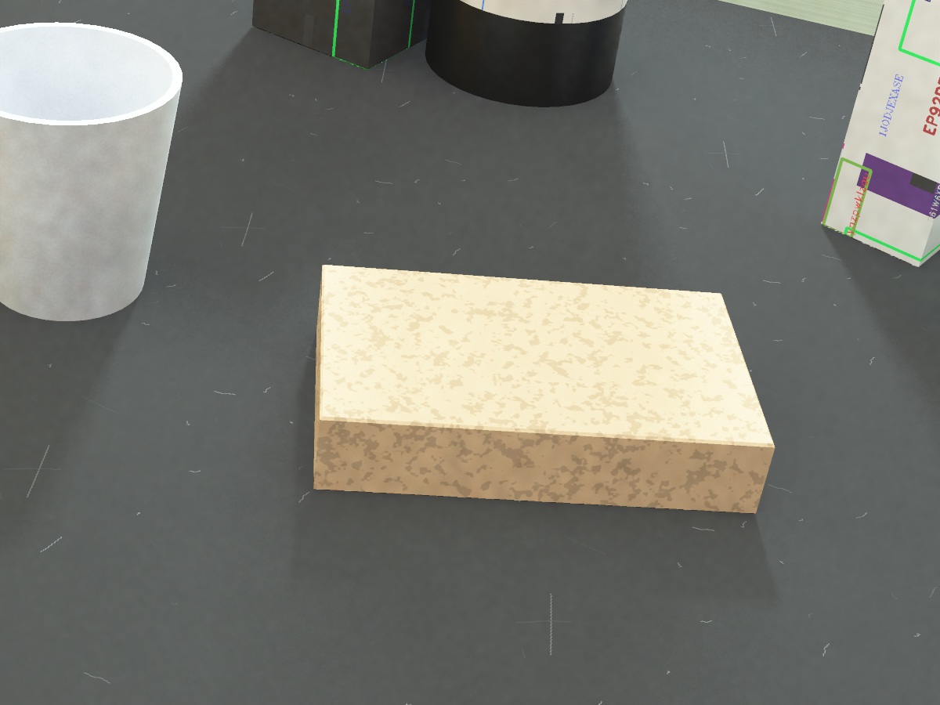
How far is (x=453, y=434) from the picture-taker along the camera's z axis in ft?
1.591

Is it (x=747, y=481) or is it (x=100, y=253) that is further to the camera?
(x=100, y=253)

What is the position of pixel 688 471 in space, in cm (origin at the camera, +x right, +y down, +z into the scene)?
(6.6, 3.6, 49.9)

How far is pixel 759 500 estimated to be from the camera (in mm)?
508

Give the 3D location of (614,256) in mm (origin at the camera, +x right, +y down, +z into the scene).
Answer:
(56, -37, 631)

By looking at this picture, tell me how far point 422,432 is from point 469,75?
286mm

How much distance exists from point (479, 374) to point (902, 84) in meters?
0.229

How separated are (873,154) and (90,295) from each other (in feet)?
1.008

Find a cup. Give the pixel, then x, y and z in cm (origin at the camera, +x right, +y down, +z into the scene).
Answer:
(80,168), at (-12.1, -5.7, 50.9)

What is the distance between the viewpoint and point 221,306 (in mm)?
569

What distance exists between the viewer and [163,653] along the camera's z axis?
43.2 cm

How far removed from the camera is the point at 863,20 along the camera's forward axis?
1.157 metres

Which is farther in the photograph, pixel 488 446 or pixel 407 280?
pixel 407 280

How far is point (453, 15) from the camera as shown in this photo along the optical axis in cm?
72.3

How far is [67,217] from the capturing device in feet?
1.709

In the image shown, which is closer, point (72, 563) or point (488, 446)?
point (72, 563)

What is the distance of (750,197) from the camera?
0.686 m

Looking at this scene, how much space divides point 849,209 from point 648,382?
0.619 ft
